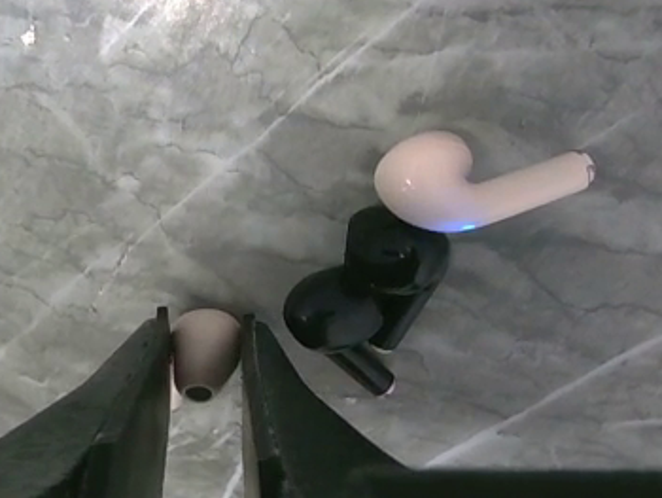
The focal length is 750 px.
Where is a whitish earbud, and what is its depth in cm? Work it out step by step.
Pixel: (420, 182)
Edge pixels: (377, 172), (557, 199)
Size in pixels = sqrt((557 - 377)**2 + (199 - 172)**2) = 182 px
Actual size ~ 2.8 cm
Distance = focal length * actual size / size in pixels = 750 * 2.8 / 182 = 11.5 cm
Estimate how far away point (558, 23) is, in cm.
11.0
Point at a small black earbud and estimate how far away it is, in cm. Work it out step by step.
Pixel: (345, 309)
Edge pixels: (319, 273), (415, 318)
Size in pixels = sqrt((415 - 319)**2 + (318 - 273)**2) = 106 px
Actual size ~ 1.9 cm
Distance = focal length * actual size / size in pixels = 750 * 1.9 / 106 = 13.4 cm
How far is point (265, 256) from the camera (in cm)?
14.3
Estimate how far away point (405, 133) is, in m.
0.124
